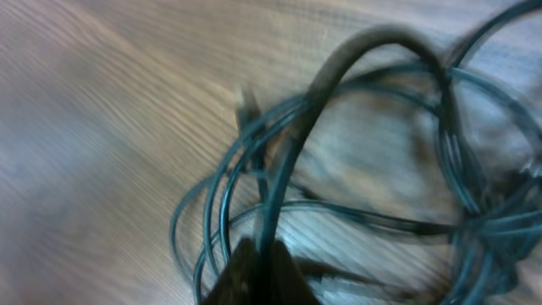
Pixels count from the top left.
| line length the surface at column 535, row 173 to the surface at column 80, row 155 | 0.30 metres |
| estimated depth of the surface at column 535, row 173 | 0.12 metres |
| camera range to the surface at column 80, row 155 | 0.23 metres |
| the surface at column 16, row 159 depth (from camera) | 0.26 metres |
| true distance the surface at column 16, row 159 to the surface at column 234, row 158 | 0.24 metres |
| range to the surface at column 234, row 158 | 0.18 metres |
